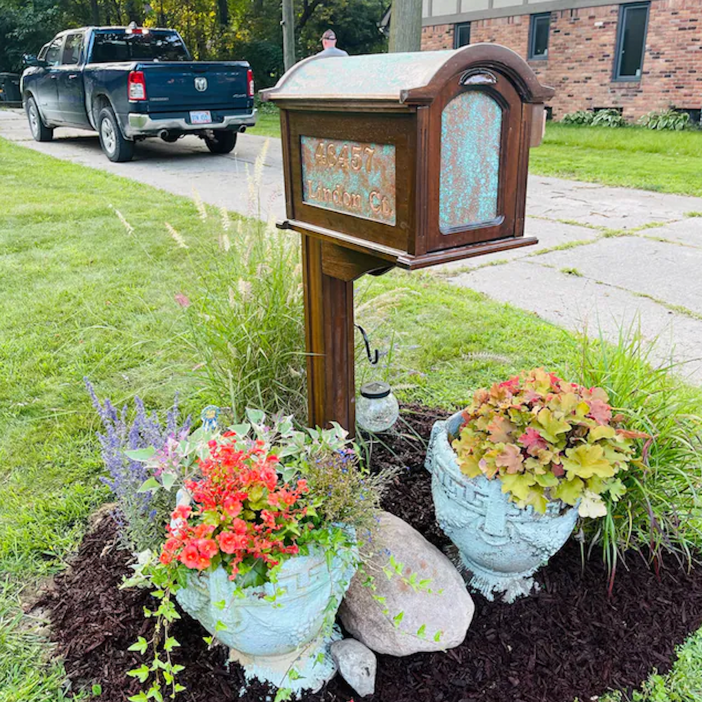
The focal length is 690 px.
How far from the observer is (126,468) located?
2.05 m

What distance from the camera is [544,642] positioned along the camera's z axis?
2.01m

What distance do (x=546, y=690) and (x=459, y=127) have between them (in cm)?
149

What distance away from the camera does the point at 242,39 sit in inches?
890

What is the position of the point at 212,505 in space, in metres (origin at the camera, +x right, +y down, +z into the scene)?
(-0.33, 0.37, 1.64)

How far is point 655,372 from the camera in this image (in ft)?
7.47

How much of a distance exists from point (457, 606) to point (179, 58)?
10.5m

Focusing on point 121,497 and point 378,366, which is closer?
point 121,497

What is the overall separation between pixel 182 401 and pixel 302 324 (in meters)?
1.02

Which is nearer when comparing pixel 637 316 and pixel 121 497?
pixel 121 497

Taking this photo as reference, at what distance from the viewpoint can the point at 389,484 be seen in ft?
8.59

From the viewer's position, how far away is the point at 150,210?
678 centimetres

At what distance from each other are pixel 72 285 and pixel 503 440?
12.4 ft

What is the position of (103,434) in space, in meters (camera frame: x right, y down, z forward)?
(-1.11, 0.37, 3.10)

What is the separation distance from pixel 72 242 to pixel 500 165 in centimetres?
505

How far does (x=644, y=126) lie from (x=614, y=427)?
1402 centimetres

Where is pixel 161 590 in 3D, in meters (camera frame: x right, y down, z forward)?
(-0.48, 0.60, 1.73)

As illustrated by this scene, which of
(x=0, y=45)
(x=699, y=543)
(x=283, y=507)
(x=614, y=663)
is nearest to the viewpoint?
(x=283, y=507)

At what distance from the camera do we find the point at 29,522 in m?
2.48

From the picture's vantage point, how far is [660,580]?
2.22m

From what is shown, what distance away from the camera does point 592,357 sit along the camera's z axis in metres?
2.57

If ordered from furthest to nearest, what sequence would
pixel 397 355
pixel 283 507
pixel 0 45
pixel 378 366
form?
pixel 0 45, pixel 397 355, pixel 378 366, pixel 283 507

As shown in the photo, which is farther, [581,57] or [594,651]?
[581,57]
